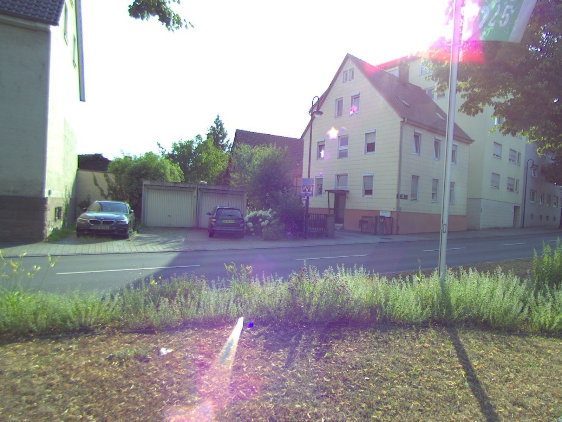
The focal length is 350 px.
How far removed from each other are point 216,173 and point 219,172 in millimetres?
306

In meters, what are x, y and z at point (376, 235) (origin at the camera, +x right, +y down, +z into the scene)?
(5.29, 1.32, 18.88)

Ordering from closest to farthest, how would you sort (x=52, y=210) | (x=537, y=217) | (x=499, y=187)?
(x=52, y=210) < (x=499, y=187) < (x=537, y=217)

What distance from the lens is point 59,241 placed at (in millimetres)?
12204

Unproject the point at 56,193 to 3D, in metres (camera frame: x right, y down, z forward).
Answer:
(-9.50, -0.69, 15.15)

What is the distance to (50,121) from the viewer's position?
13459 mm

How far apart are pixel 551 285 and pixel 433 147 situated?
2131cm

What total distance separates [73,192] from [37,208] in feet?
31.0

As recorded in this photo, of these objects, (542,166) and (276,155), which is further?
(542,166)

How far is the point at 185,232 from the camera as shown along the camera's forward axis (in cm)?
1674

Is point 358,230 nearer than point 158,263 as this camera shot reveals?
No

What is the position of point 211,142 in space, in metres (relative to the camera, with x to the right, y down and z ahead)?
(-9.86, -9.31, 49.91)

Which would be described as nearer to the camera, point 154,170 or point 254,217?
point 254,217

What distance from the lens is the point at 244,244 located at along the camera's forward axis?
13871 mm

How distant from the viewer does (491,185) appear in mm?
30285

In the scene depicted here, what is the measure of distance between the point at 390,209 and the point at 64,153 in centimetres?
1799

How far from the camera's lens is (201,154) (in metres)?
39.0

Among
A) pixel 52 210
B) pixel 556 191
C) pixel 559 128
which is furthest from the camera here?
pixel 556 191

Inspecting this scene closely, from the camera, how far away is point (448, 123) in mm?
4988

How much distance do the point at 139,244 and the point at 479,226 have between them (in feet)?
90.9

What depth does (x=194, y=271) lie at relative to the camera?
7955 millimetres

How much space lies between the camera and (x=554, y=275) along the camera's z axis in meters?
5.28

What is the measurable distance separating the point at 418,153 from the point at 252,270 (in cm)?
1831
